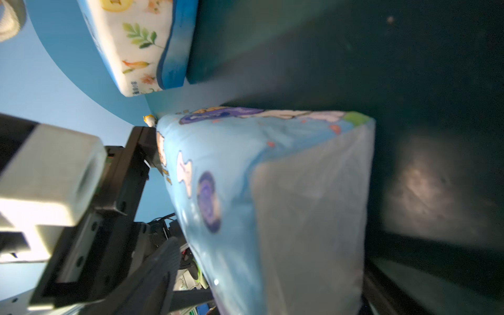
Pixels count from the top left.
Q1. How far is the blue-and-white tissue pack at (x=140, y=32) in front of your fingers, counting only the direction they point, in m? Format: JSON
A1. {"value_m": 0.09}

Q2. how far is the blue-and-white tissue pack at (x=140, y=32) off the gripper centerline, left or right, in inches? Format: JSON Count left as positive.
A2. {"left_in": 3}

